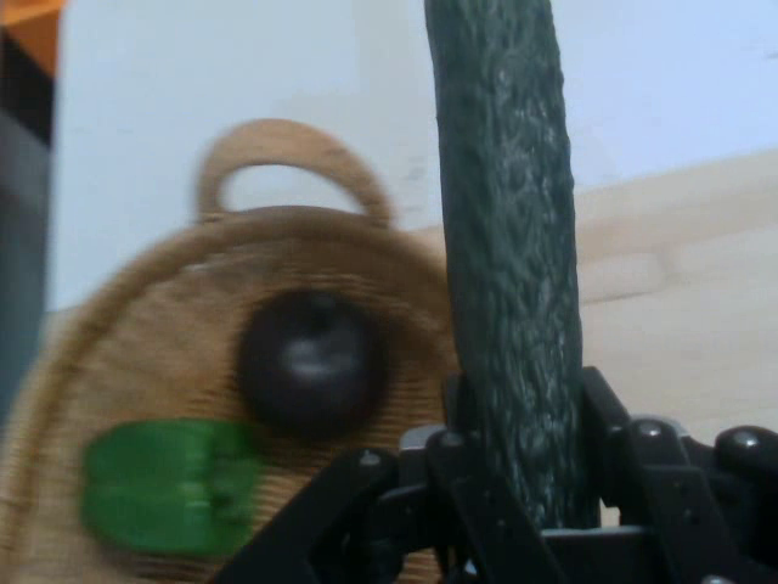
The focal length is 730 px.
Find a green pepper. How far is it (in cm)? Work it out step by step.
Pixel: (169, 486)
Endpoints: (83, 482), (255, 492)
Size in the image = sqrt((255 - 83)^2 + (492 - 482)^2) = 172 px
True size: about 8.3 cm
Distance from the camera = focal length * true size / size in the image = 730 * 8.3 / 172 = 35.2 cm
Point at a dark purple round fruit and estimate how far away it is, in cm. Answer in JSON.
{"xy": [310, 363], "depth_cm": 34.8}
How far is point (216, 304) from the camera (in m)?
0.388
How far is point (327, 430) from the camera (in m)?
0.352
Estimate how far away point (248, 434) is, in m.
0.371
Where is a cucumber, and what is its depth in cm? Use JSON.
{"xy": [512, 243], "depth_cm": 15.8}
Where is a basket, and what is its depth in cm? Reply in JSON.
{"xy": [147, 353], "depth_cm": 38.3}
